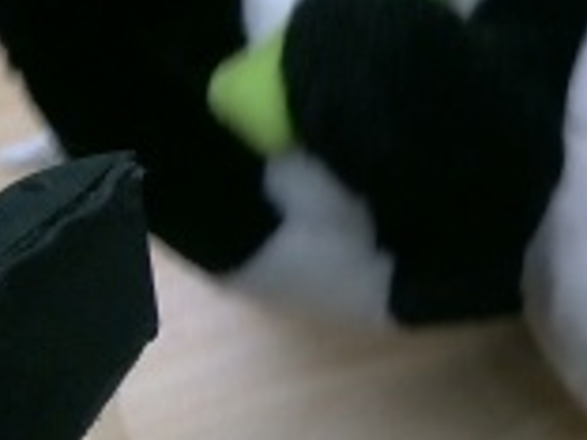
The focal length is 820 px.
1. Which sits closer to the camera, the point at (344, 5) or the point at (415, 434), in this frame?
The point at (344, 5)
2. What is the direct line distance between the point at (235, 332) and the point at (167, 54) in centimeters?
10.8 cm
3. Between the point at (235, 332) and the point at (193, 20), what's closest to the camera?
The point at (193, 20)
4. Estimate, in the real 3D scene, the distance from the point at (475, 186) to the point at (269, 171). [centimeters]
3.9 cm
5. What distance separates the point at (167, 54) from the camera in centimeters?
15.1 cm
